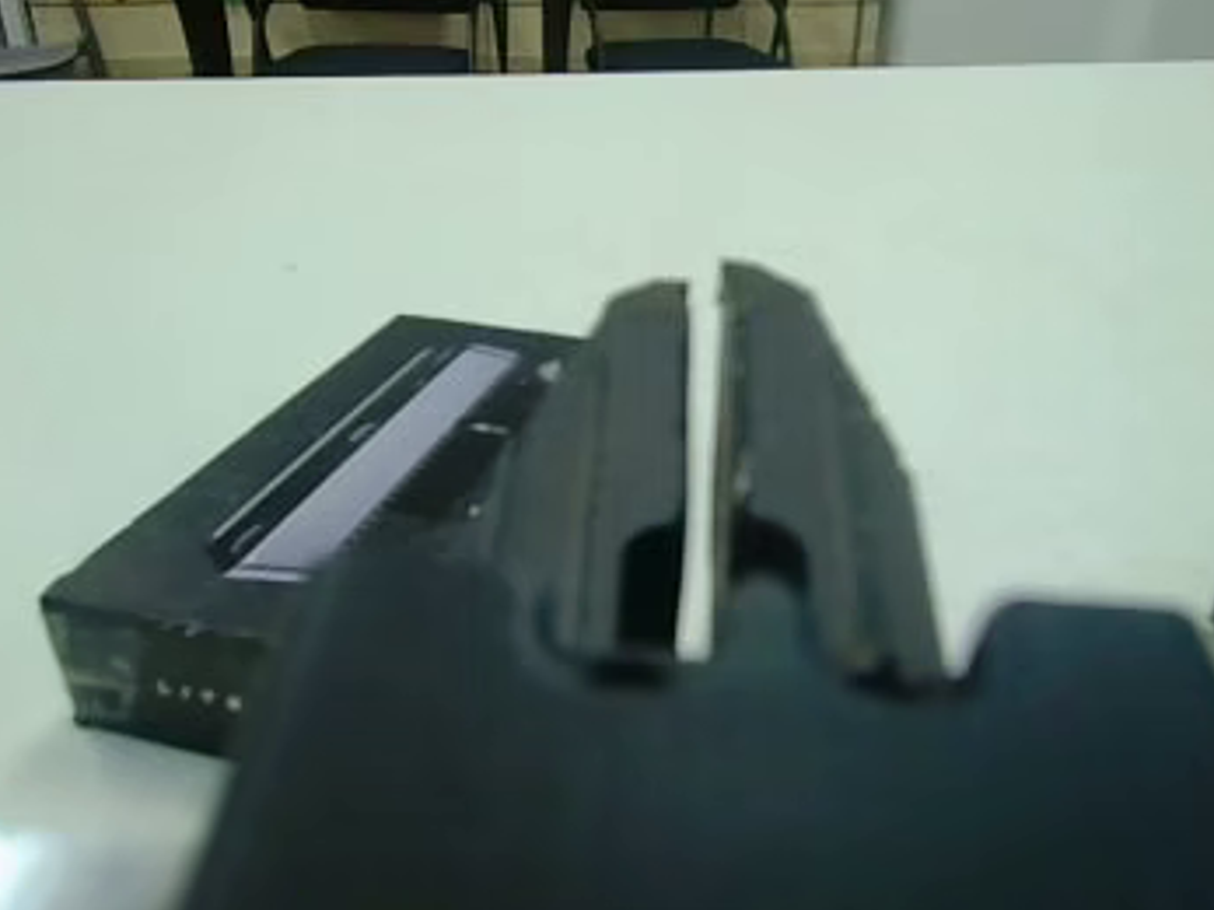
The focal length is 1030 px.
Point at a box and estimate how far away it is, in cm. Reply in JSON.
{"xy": [166, 628], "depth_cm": 14.5}
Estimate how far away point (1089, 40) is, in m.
2.736
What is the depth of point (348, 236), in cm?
36.5
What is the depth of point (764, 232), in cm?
37.4
